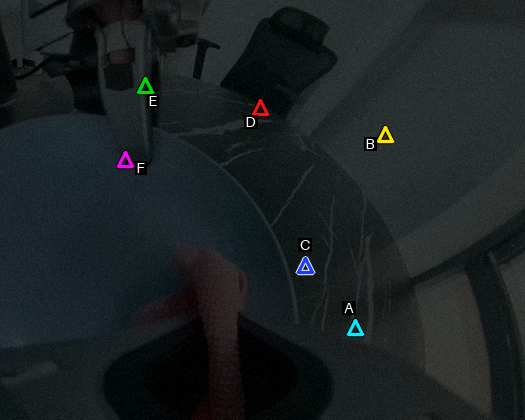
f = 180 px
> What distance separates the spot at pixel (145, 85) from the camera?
9.3 cm
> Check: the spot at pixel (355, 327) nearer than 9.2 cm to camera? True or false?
false
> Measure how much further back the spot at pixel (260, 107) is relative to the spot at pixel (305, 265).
25.5 cm
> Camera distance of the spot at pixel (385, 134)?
88.3 cm
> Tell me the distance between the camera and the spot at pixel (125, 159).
11.6 cm
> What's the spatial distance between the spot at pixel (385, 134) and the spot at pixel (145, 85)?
111.9 cm
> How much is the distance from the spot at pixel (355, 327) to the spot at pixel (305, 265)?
9.9 cm
